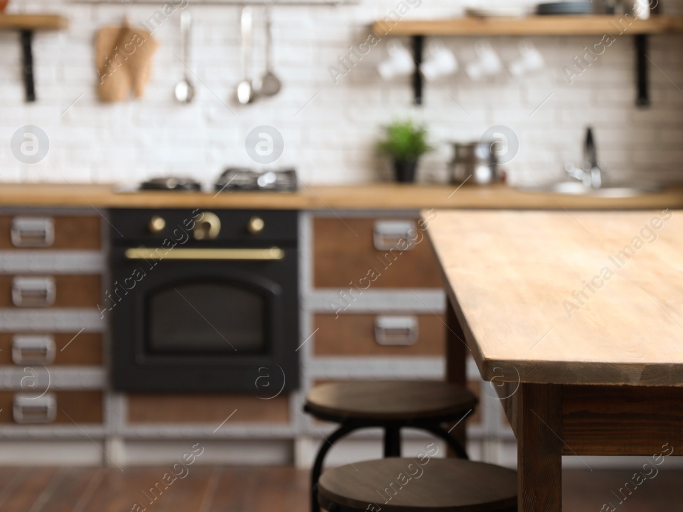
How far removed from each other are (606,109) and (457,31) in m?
0.77

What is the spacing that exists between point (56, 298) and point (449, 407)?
207 centimetres

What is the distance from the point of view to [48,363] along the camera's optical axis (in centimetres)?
371

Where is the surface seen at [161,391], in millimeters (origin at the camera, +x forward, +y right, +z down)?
(3676, -662, 500)

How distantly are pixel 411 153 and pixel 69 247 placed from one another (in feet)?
4.64

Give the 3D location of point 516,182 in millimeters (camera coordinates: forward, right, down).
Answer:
(4275, 759, -321)

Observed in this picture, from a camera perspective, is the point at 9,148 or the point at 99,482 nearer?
the point at 99,482

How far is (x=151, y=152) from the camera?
14.2 feet

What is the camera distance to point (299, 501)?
3.34 m

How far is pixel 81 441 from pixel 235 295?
81 cm

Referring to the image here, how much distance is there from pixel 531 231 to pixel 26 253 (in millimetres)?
2134

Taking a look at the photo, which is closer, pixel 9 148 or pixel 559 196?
pixel 559 196

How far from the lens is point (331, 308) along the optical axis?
3.66m

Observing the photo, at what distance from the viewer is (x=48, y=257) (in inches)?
145

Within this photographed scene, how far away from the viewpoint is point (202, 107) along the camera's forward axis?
14.1 ft

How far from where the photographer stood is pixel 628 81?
4204 mm

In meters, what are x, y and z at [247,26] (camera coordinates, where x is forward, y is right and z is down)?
(4.25, -0.40, -0.98)

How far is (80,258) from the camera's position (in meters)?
3.67

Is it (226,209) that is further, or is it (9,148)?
(9,148)

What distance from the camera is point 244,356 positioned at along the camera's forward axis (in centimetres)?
364

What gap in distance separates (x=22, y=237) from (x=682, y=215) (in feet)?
7.72
